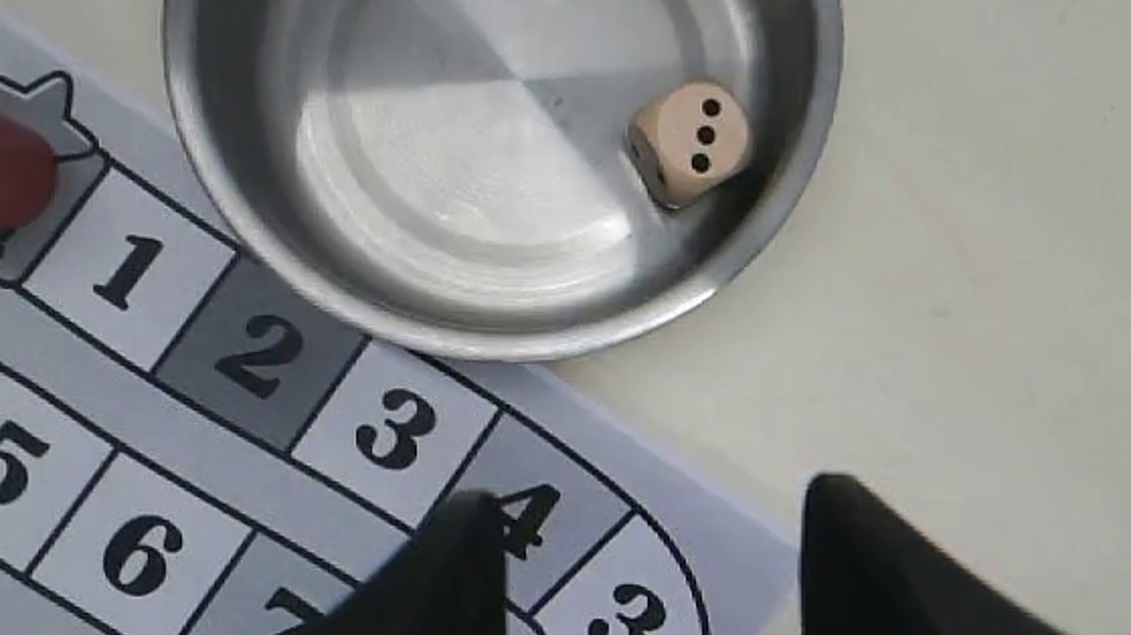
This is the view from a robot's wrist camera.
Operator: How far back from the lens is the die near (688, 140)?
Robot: 279 millimetres
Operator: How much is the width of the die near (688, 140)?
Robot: 36 millimetres
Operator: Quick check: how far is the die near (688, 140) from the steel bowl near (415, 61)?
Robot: 91 millimetres
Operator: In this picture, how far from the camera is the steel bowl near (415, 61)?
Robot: 307 millimetres
